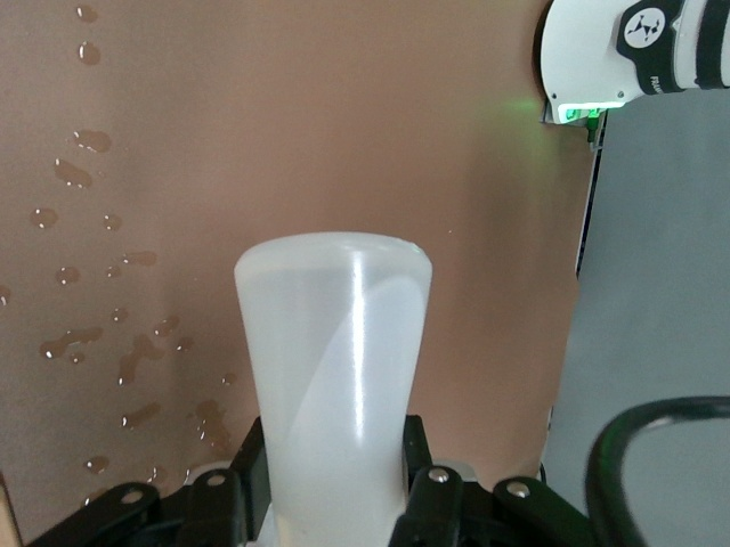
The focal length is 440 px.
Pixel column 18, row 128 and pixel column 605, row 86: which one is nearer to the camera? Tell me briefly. Pixel column 18, row 128 is nearer the lens.
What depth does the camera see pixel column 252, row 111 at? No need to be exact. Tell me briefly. Pixel column 252, row 111 sits about 33 cm away.
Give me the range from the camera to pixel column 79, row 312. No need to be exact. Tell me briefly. Pixel column 79, row 312 sits about 29 cm away.
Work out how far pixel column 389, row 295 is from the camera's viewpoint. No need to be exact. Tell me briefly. Around 13 cm.
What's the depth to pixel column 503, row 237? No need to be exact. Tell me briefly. 61 cm from the camera.
